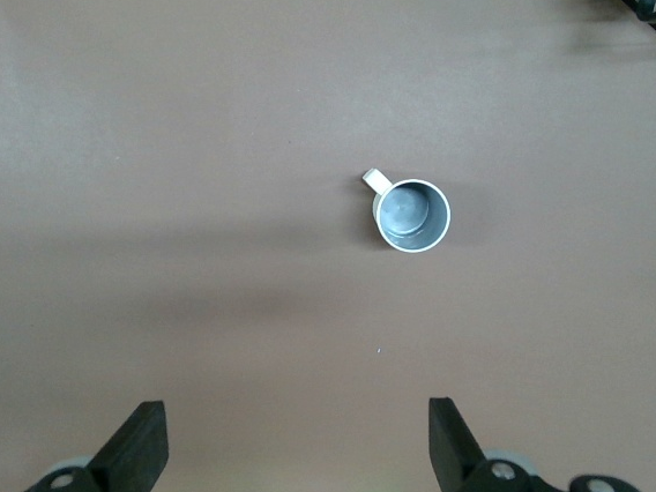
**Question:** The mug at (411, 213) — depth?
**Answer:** 59 centimetres.

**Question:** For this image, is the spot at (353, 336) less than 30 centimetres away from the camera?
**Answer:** No.

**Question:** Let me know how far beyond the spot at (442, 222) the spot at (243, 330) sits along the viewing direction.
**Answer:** 12 centimetres.

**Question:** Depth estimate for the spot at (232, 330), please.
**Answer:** 64 centimetres.

